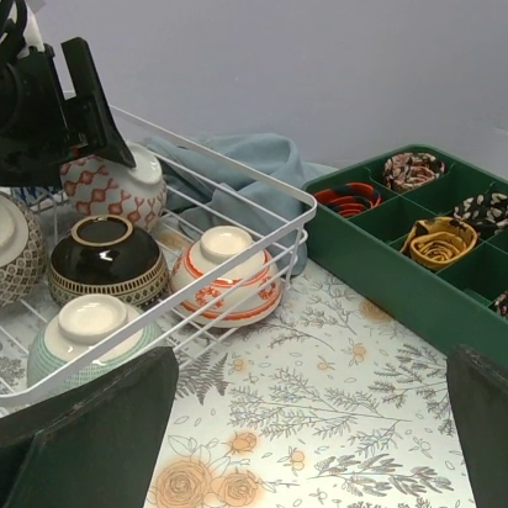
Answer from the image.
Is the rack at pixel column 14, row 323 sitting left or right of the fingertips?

Left, as far as I can tell.

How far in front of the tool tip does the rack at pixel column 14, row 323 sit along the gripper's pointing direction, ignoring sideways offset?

Something like 19.2 cm.

